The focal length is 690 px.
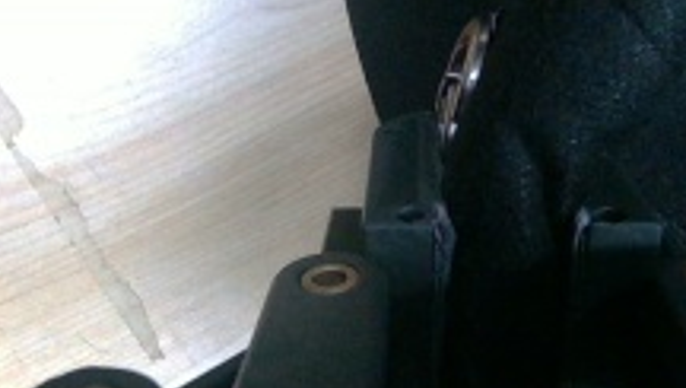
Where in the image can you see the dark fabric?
(506, 230)

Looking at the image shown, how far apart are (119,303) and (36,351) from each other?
0.03 metres

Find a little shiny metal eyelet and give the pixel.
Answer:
(468, 68)

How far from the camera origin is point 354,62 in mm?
265

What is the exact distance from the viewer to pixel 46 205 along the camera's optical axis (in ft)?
0.85

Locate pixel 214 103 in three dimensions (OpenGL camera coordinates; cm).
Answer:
(-4.7, 3.4, -26.2)

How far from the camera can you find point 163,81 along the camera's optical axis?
0.26 meters

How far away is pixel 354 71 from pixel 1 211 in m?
0.14

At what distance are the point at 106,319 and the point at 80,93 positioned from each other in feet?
0.27

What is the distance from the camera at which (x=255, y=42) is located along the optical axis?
0.860ft

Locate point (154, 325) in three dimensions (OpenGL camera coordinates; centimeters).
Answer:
(-6.8, -4.8, -26.6)

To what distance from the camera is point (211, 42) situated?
0.856 feet

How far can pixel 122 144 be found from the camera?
261 millimetres

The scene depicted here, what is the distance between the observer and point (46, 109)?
25.8 centimetres

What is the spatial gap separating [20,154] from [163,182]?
5.0 centimetres

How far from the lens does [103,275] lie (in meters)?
0.26
